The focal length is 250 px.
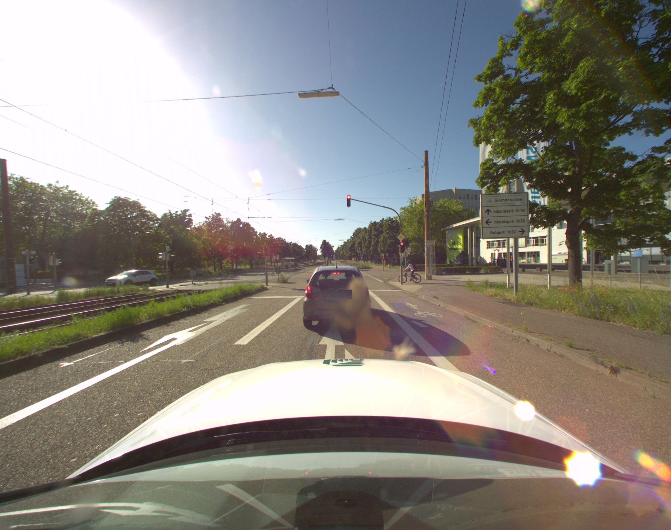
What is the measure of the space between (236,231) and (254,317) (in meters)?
68.2

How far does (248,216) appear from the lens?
21517mm

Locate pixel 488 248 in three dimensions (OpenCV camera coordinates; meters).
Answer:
(45.73, -4.53, 77.20)

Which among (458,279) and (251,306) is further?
(458,279)

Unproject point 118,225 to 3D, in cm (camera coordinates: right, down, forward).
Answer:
(-3201, -546, 3625)

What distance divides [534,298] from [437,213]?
48400mm

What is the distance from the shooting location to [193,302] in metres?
8.75

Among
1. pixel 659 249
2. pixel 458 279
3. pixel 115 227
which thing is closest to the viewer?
pixel 659 249

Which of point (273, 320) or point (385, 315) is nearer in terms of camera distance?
point (273, 320)

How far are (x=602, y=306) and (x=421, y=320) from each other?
14.8ft

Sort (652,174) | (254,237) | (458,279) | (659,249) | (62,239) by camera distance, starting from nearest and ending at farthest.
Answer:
1. (652,174)
2. (659,249)
3. (458,279)
4. (62,239)
5. (254,237)

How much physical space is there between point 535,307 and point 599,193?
5.35 m

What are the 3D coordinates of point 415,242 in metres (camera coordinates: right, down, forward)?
(16.63, -4.51, 55.60)

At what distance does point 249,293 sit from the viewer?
1344 cm

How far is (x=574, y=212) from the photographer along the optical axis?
10.7 metres

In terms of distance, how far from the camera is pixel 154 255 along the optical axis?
126 feet

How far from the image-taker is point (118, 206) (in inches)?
1471

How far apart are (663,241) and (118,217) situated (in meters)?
53.2

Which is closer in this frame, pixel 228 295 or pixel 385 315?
pixel 385 315

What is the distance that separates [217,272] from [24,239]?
27.7 metres

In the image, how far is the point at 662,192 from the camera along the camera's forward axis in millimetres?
8220

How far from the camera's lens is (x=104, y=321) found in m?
5.88

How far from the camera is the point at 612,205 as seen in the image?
32.7 ft
